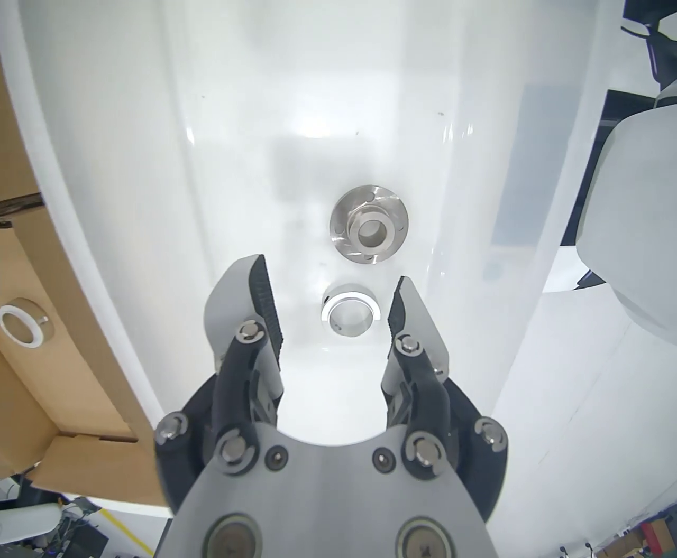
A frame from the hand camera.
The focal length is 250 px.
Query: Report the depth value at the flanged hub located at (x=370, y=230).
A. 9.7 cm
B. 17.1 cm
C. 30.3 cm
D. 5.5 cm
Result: B.
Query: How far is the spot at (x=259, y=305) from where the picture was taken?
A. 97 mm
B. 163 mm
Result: A.
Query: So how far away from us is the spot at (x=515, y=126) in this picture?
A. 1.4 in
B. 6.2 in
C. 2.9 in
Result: B.
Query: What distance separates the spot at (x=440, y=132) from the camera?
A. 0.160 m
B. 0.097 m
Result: A.
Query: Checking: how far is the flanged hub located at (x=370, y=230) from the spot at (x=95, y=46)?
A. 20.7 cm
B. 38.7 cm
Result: A.
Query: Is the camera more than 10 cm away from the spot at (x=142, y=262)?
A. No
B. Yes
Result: B.
